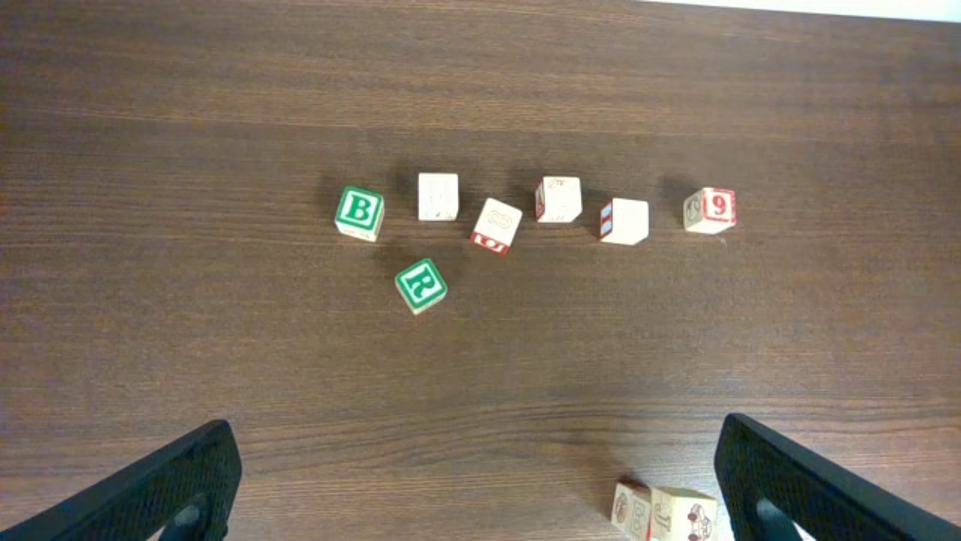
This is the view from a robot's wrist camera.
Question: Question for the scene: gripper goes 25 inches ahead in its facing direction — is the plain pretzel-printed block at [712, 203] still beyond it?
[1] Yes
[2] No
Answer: 2

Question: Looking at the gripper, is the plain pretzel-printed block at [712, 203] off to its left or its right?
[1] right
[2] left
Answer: 1

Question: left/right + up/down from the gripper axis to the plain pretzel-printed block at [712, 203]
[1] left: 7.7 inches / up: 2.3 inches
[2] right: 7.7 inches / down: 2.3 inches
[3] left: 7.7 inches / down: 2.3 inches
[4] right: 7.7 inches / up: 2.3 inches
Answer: 2

